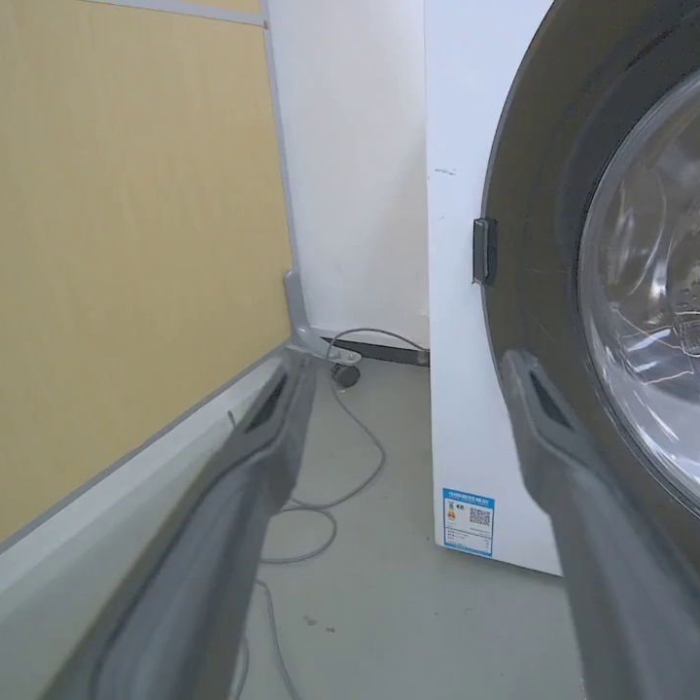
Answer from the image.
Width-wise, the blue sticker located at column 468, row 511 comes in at 0.067 meters.
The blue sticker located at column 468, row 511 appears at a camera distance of 0.626 meters.
